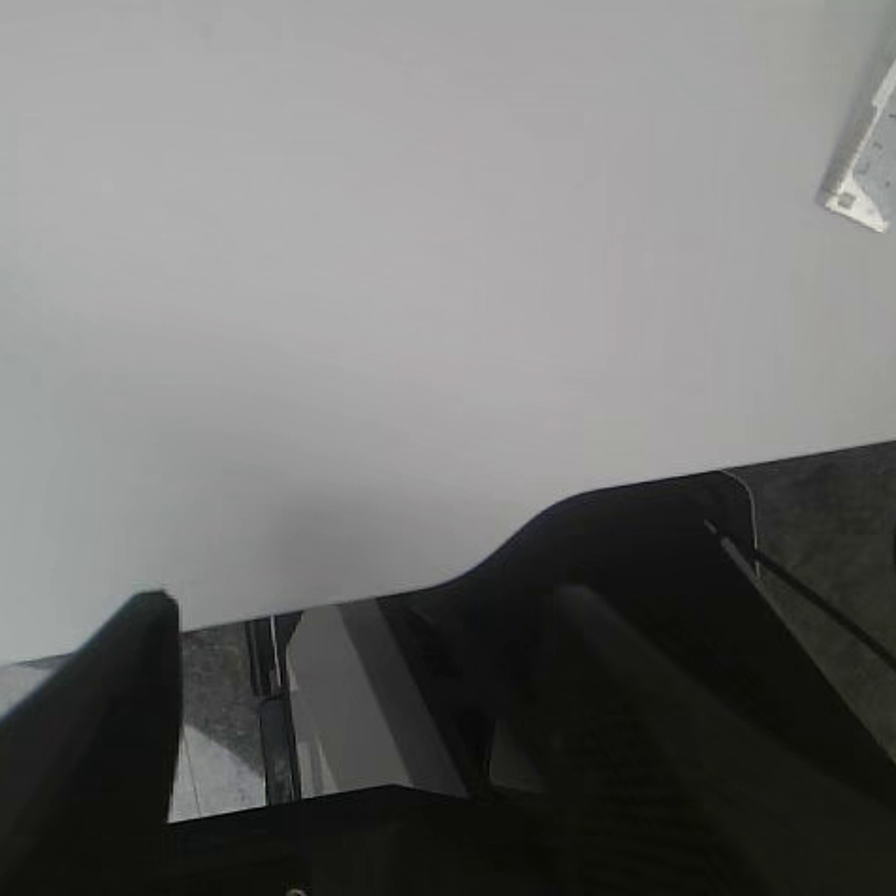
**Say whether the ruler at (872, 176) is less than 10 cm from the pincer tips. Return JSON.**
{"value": false}

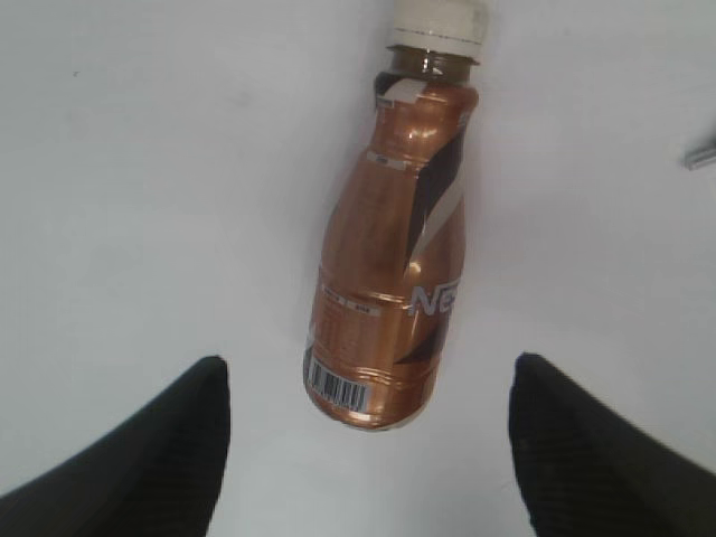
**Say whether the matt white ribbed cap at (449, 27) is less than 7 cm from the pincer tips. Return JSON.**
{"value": false}

